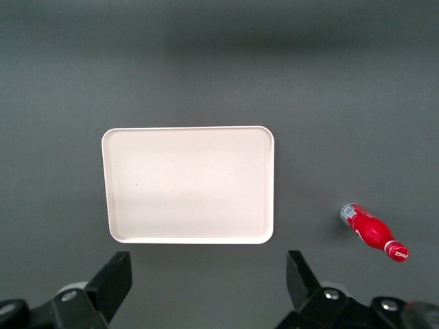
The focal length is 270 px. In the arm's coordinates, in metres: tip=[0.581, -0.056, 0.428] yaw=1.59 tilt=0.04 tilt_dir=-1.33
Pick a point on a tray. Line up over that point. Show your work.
Tray: pixel (188, 186)
Where the gripper would land: (227, 162)
Gap right in the image ≈ -0.088 m
Gap up in the image ≈ -0.053 m
Image right, in the arm's axes = (cos(yaw), sin(yaw)) = (cos(1.59), sin(1.59)) = (-0.019, 1.000)
Image up, in the arm's axes = (-sin(yaw), cos(yaw)) = (-1.000, -0.019)
Move = gap right × image right + gap up × image up = -0.088 × (-0.019, 1.000) + (-0.053) × (-1.000, -0.019) = (0.055, -0.087) m
New position = tip + move = (0.581, -0.056) + (0.055, -0.087) = (0.636, -0.143) m
Length of the move = √(0.055² + (-0.087)²) = 0.103 m
Lined up before the move (within 0.02 m)? 0.103 ≥ 0.02, so no
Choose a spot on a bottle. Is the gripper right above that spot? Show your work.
Bottle: pixel (374, 232)
Where the gripper would land: (227, 162)
Gap right in the image ≈ 0.260 m
Gap up in the image ≈ -0.114 m
Image right, in the arm's axes = (cos(yaw), sin(yaw)) = (cos(1.59), sin(1.59)) = (-0.019, 1.000)
Image up, in the arm's axes = (-sin(yaw), cos(yaw)) = (-1.000, -0.019)
Move = gap right × image right + gap up × image up = 0.260 × (-0.019, 1.000) + (-0.114) × (-1.000, -0.019) = (0.109, 0.262) m
New position = tip + move = (0.581, -0.056) + (0.109, 0.262) = (0.690, 0.206) m
Length of the move = √(0.109² + 0.262²) = 0.284 m
Lined up (within 0.02 m)? 0.284 ≥ 0.02, so no
